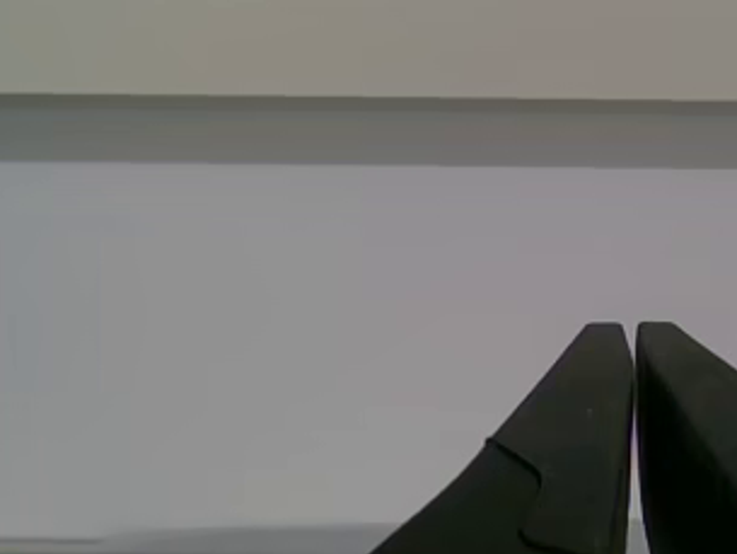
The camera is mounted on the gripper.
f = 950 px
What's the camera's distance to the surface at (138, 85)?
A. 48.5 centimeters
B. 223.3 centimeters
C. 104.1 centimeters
A
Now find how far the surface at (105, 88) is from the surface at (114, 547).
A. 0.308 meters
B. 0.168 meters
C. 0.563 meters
A
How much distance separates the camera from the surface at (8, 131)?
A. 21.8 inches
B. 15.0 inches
A
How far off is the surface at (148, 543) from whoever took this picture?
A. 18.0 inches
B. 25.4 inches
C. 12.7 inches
B
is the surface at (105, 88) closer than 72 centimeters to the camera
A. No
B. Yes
B
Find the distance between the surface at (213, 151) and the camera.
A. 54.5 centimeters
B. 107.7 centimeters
A
